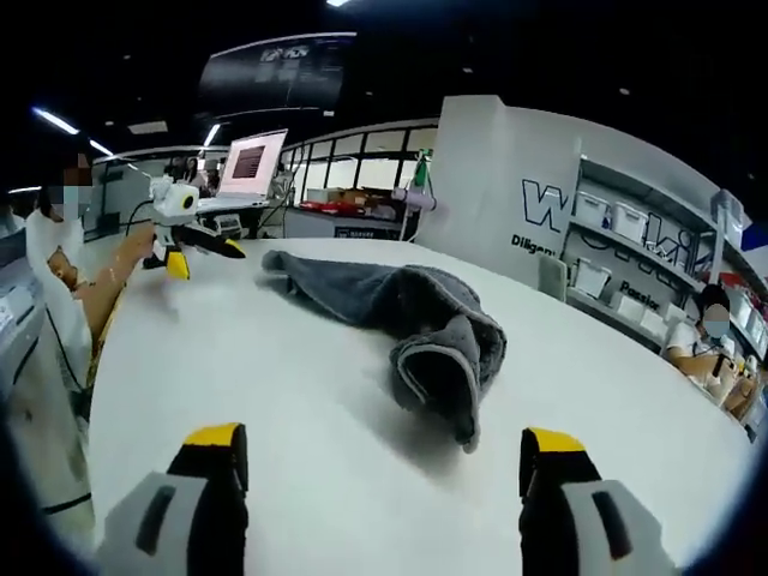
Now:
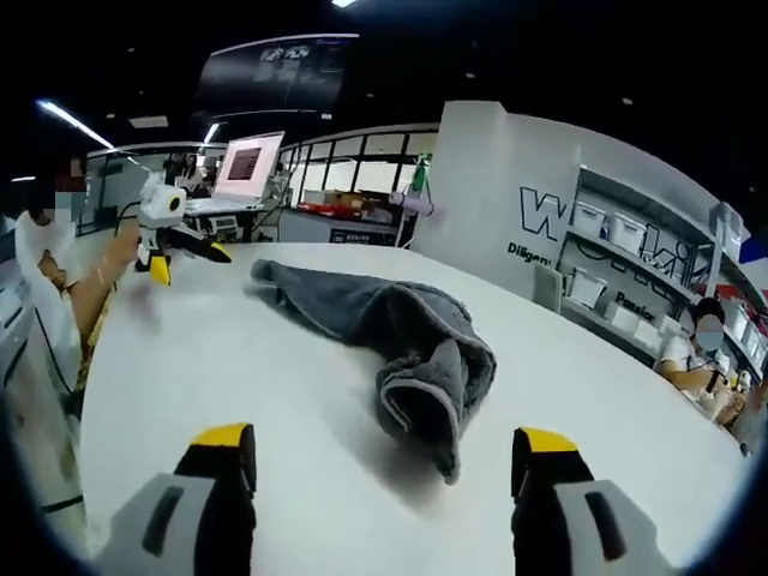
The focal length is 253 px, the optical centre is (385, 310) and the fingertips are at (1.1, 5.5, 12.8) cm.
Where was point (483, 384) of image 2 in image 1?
[494, 361]
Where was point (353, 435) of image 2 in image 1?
[369, 412]
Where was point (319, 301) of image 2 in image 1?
[330, 289]
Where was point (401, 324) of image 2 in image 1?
[412, 305]
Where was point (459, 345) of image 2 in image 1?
[470, 320]
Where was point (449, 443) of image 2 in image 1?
[468, 408]
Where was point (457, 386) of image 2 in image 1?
[473, 350]
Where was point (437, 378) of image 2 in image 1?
[454, 342]
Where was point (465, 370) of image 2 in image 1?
[477, 345]
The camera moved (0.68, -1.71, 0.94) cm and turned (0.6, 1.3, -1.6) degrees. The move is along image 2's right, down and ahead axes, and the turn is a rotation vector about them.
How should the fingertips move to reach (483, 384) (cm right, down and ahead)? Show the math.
In image 1: (494, 361)
Lens distortion: too large to triangulate
Depth ≈ 25.6 cm
Right of the camera ≈ 10.8 cm
Down from the camera ≈ 8.2 cm
From the fingertips = (right, down, depth) − fingertips = (10.8, 8.2, 25.6) − (1.1, 5.5, 12.8) = (9.7, 2.7, 12.8) cm
Would the fingertips close on that exact spot? no
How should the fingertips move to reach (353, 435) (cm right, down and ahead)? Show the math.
In image 1: (369, 412)
Lens distortion: too large to triangulate
Depth ≈ 19.5 cm
Right of the camera ≈ -2.7 cm
Down from the camera ≈ 10.6 cm
From the fingertips = (right, down, depth) − fingertips = (-2.7, 10.6, 19.5) − (1.1, 5.5, 12.8) = (-3.8, 5.1, 6.7) cm
Would the fingertips close on that exact spot? no
